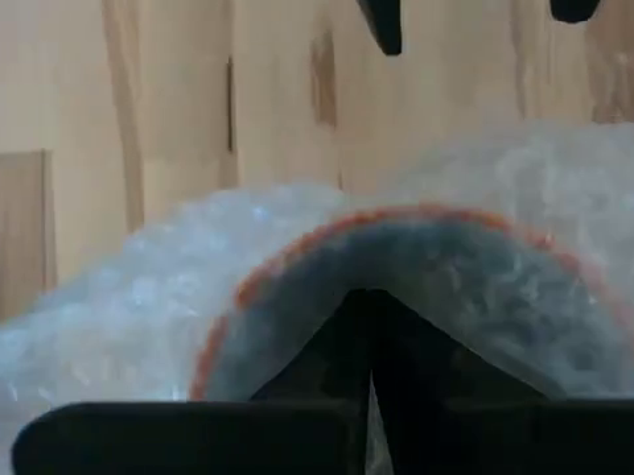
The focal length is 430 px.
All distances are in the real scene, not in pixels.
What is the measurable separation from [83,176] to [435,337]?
0.173 m

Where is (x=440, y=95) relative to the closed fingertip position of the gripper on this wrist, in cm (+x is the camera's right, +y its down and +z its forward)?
(3.5, -7.6, 6.1)

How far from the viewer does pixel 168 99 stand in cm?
18.5

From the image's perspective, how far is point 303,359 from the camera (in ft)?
0.224

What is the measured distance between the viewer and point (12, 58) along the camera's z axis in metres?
0.195

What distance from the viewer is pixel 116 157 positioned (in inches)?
7.38

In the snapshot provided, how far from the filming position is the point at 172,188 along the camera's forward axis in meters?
0.184

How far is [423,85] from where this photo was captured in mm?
171

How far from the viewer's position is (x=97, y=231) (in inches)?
7.41

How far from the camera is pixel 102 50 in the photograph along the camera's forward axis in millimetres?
189

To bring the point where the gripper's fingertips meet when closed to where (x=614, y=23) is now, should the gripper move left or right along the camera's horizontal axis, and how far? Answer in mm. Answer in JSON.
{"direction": "right", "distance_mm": 101}

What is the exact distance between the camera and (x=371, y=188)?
0.173 m

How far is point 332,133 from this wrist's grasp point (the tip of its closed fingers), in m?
0.091

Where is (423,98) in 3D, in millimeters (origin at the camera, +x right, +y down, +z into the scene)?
(43, -56, 170)

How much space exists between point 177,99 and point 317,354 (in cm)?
15.0

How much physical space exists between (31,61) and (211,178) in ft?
0.326

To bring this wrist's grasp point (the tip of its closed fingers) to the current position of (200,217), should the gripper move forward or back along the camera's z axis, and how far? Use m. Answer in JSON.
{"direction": "forward", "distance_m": 0.075}

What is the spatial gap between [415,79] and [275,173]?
2.68 inches

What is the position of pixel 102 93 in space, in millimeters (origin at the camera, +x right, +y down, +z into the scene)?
(-93, -63, 189)

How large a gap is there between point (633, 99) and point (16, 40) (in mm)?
261

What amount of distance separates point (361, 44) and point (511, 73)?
0.201 ft

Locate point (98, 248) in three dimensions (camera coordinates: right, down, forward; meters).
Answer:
(-0.094, 0.005, 0.188)
